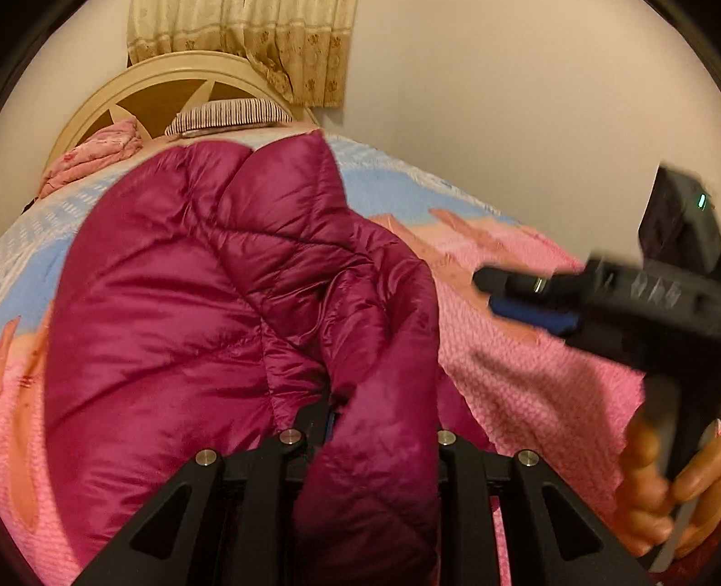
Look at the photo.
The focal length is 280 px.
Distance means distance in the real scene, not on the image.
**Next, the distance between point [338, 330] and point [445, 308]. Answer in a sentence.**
Going straight from point [338, 330] to point [445, 308] covers 14.0 centimetres.

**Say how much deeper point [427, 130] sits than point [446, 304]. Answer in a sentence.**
The additional distance from the camera to point [427, 130], beyond point [446, 304], is 134.2 centimetres.

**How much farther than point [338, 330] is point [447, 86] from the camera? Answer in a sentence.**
Subtracting the depth of point [338, 330] from that of point [447, 86] gives 117.4 centimetres.

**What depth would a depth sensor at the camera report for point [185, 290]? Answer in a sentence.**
The picture puts point [185, 290] at a depth of 14.2 centimetres.

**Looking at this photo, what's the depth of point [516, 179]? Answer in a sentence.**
The distance from the camera to point [516, 179] is 114.3 centimetres.

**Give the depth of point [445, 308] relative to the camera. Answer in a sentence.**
The camera sees point [445, 308] at a depth of 23.7 centimetres.

